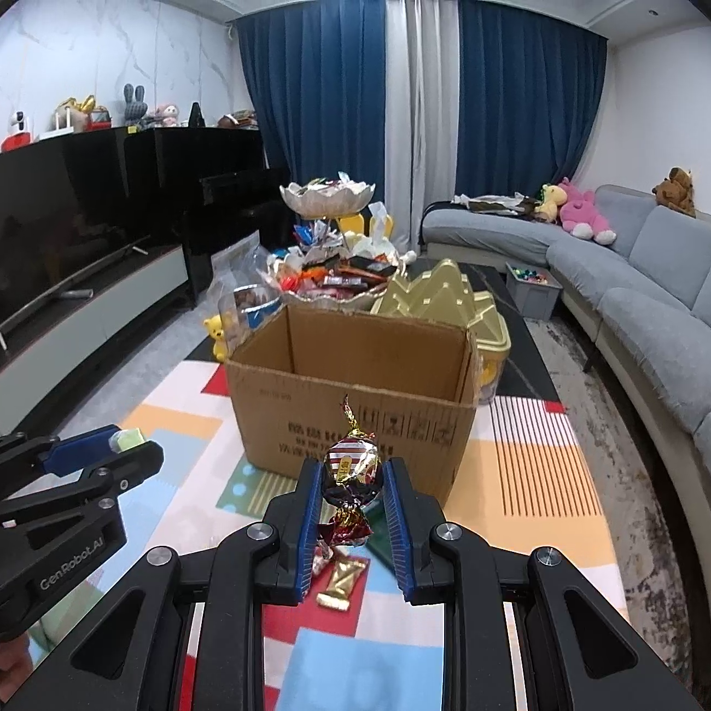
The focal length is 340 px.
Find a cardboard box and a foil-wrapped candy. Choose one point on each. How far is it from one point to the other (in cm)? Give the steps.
Cardboard box: pixel (407, 376), depth ≈ 41.9 cm
Foil-wrapped candy: pixel (352, 467), depth ≈ 11.0 cm
Offset in the image plane ≈ 7.5 cm
Depth offset = 41.9 − 11.0 = 30.9 cm
Distance = √(offset in the image plane² + depth offset²) = √(7.5² + 30.9²) = 31.8 cm
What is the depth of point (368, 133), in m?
2.078
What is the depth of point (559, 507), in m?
0.327
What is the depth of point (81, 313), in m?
0.995
